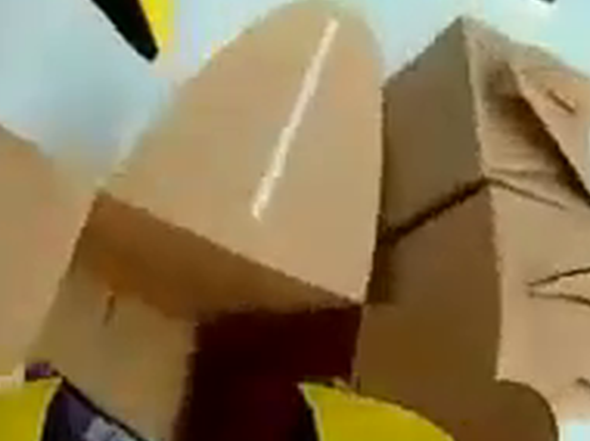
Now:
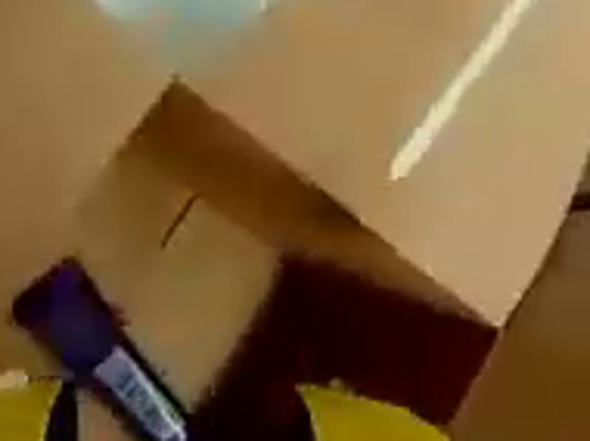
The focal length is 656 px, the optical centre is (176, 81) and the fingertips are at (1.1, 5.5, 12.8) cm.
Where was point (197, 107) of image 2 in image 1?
[117, 207]
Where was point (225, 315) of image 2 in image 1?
[165, 374]
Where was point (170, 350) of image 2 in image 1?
[133, 409]
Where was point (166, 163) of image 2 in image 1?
[95, 264]
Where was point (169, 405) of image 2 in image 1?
out of view
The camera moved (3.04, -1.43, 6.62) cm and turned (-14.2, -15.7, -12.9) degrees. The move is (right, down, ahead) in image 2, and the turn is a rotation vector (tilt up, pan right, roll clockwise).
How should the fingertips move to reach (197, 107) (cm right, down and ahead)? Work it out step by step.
Match in image 1: (117, 207)
Lens distortion: small
Without the rotation = (117, 207) rotated by (14.2, 15.7, 12.9) degrees = (289, 48)
Shift in x = 289 - 197 = 92 px
Pixels from centre = 289 - 176 = 113 px
Depth = (focal length · move right - pixels from centre · move ahead) / shift = (656 · 3.04 - 113 · 6.62) / 92 = (1994.24 - 748.06) / 92 = 1246.18 / 92 = 13.5 cm
Right of the camera = (x - centre x) · depth / focal length = (197 - 176) · 13.5 / 656 = 0.4 cm
Down from the camera = (y - centre y) · depth / focal length = (107 - 81) · 13.5 / 656 = 0.5 cm
Offset = (right, down, depth) - fingertips = (0.4, 0.5, 13.5) - (1.1, 5.5, 12.8) = (-0.7, -5.0, 0.7) cm
Between the fingers? no
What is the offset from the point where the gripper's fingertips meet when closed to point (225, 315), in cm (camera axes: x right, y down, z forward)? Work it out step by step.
Match in image 1: (165, 374)
Lens distortion: too large to triangulate
Depth ≈ 20.1 cm
Right of the camera ≈ 1.6 cm
Down from the camera ≈ 7.5 cm
Offset = (right, down, depth) - fingertips = (1.6, 7.5, 20.1) - (1.1, 5.5, 12.8) = (0.5, 2.0, 7.3) cm
Between the fingers? no
